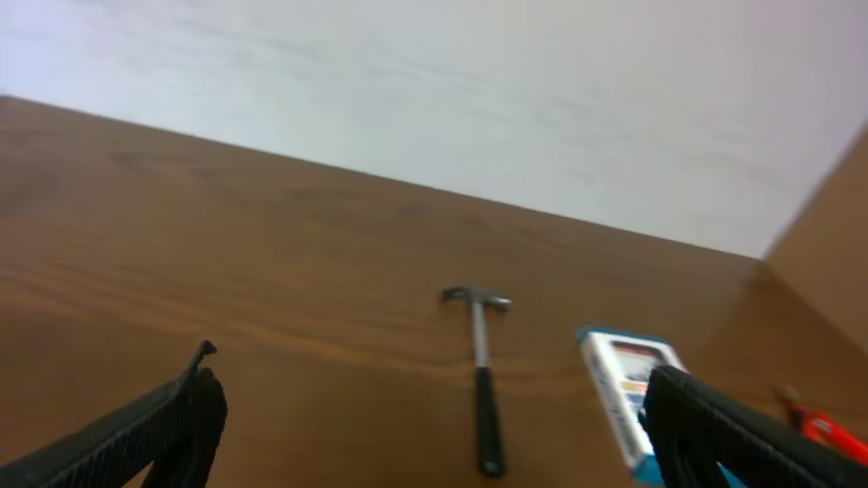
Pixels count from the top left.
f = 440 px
[INFO] fingertips → the black handle (cm): 20
